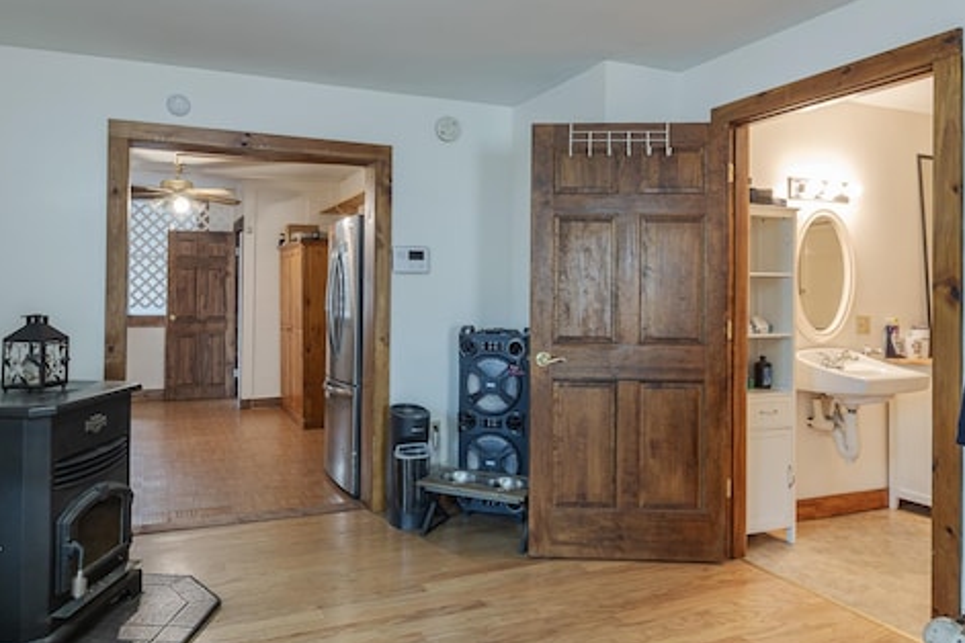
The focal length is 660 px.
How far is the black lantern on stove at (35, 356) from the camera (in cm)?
240.8
